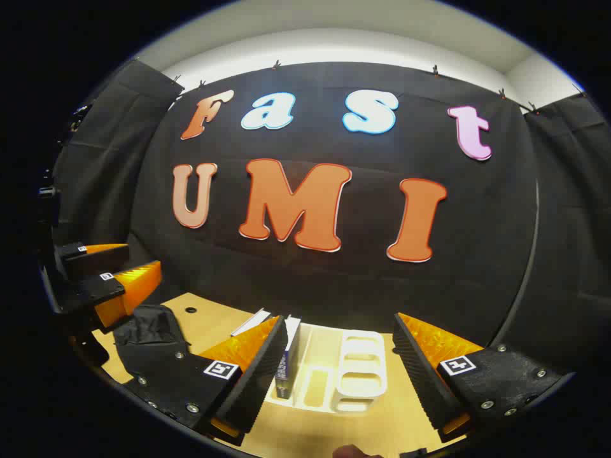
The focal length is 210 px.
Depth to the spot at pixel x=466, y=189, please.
The camera is 588 mm from the spot at pixel x=466, y=189.

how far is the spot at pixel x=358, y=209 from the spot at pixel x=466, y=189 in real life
I get 444 mm.

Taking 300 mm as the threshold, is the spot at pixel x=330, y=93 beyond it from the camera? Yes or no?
Yes.

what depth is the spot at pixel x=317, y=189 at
Around 695 mm.

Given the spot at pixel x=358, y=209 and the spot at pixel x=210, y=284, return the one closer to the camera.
The spot at pixel x=358, y=209 is nearer.

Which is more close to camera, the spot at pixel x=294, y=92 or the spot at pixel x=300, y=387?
The spot at pixel x=300, y=387, it seems.

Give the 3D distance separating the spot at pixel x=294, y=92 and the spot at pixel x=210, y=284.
About 1036 mm.

